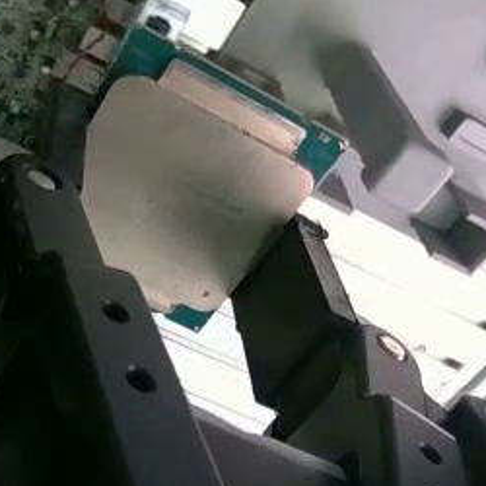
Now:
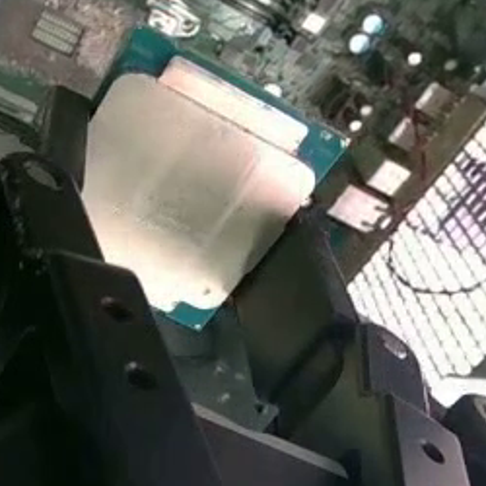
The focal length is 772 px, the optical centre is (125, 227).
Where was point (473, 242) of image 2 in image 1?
hidden
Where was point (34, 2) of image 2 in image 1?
out of view
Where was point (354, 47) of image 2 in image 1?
out of view
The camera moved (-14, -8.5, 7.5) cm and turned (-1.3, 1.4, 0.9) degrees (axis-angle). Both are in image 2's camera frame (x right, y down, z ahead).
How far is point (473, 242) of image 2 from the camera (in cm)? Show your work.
Same point in image 1: hidden, so can't triangulate
Estimated depth ~ 28.3 cm
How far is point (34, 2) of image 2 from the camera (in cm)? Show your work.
Same point in image 1: out of view, so can't triangulate
Estimated depth ~ 31.4 cm
